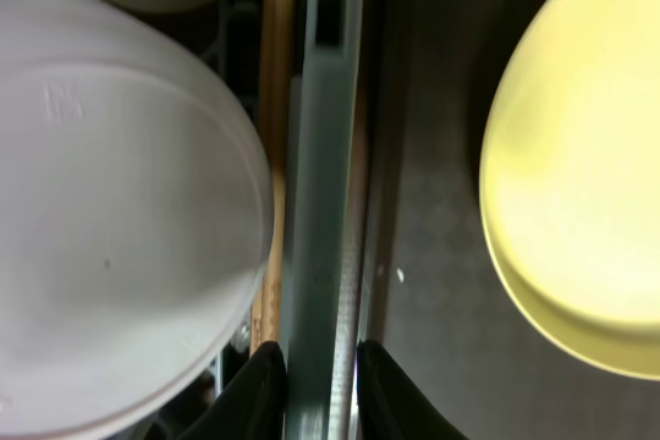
Input: sideways + vertical offset from gripper axis to the yellow plate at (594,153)
I need it in m.
Output: 0.117 to the right, 0.025 up
Input: How far away does the yellow plate sit from the point where this was shot, in m? Just the number.
Output: 0.165
